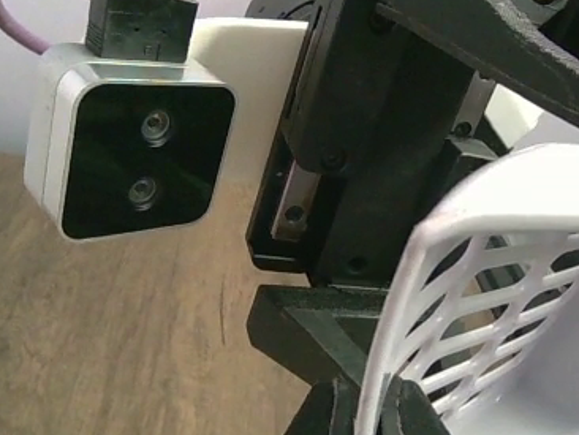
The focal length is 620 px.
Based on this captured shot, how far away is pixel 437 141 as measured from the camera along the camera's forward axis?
0.182m

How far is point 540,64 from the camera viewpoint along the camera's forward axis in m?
0.109

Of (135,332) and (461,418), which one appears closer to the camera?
(461,418)

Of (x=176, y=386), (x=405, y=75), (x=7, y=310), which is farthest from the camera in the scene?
(x=7, y=310)

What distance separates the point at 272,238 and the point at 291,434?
0.126 meters

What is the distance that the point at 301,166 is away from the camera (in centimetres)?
17.2

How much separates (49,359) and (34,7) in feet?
1.150

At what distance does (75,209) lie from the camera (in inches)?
5.87

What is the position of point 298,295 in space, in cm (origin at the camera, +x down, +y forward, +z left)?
(2.3, 18.7, -0.3)

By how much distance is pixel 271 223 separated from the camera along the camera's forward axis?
20.0cm

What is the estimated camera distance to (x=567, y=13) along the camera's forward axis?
0.476 ft

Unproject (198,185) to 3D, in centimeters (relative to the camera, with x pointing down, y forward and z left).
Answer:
(-0.9, 16.7, 2.4)

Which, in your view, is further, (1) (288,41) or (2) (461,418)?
(1) (288,41)

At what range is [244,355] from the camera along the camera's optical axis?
1.577 feet

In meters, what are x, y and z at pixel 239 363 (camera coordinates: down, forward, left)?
(0.108, 0.474, 0.036)

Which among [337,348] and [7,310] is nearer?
[337,348]

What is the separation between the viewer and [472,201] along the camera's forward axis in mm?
70

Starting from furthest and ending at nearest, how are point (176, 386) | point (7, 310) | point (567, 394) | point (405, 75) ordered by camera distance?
point (7, 310), point (176, 386), point (405, 75), point (567, 394)

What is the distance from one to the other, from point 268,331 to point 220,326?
32.6 cm

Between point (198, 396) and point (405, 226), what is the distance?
11.54 inches

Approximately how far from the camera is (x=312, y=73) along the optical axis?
0.164 m

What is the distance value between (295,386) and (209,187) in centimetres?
32.3
